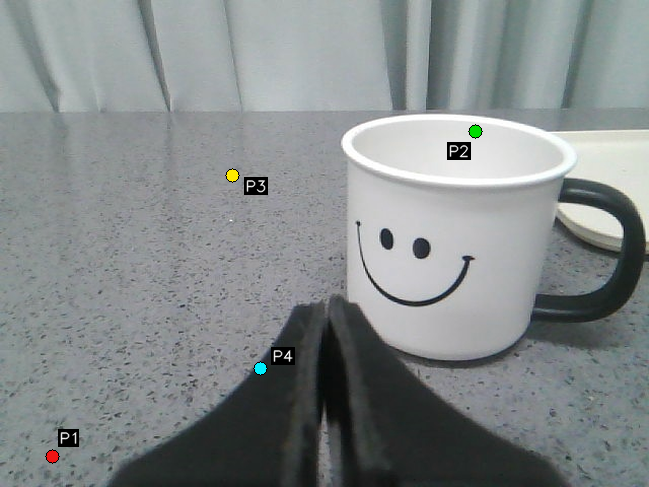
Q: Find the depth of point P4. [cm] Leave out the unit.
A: 8.6
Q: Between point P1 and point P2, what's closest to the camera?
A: point P1
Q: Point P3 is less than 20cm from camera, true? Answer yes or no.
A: No
